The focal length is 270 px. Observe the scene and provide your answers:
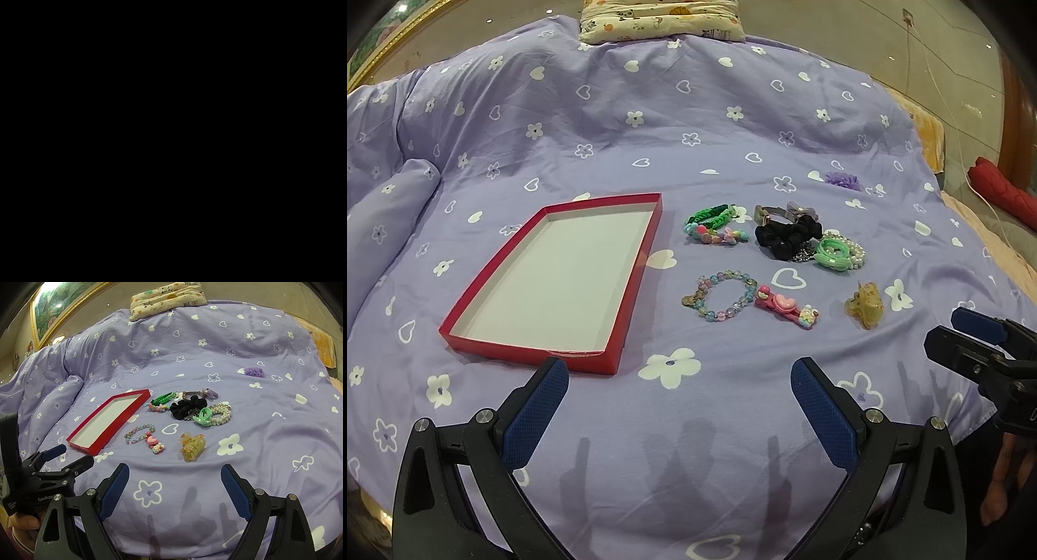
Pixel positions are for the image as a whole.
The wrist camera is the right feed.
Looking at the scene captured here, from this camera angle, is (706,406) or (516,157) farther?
(516,157)

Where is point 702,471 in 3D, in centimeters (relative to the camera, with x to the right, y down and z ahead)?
(1.2, 10.5, 12.1)

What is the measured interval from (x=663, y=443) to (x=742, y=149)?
59.4 centimetres

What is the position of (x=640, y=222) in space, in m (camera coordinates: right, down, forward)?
(-0.057, -0.091, 0.380)

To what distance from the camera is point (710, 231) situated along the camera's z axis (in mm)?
316

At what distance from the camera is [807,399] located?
0.088 m

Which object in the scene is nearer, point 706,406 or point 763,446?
point 763,446

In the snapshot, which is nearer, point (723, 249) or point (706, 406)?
point (706, 406)

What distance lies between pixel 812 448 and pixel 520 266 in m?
0.375

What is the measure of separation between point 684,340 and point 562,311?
0.426ft

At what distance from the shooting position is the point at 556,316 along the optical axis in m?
0.242

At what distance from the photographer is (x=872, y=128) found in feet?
1.699

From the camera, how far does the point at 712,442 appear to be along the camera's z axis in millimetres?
134

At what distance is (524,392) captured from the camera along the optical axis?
3.02 inches

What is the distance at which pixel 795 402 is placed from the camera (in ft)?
0.485

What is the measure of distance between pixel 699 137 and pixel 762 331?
515mm

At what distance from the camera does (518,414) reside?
0.066 m
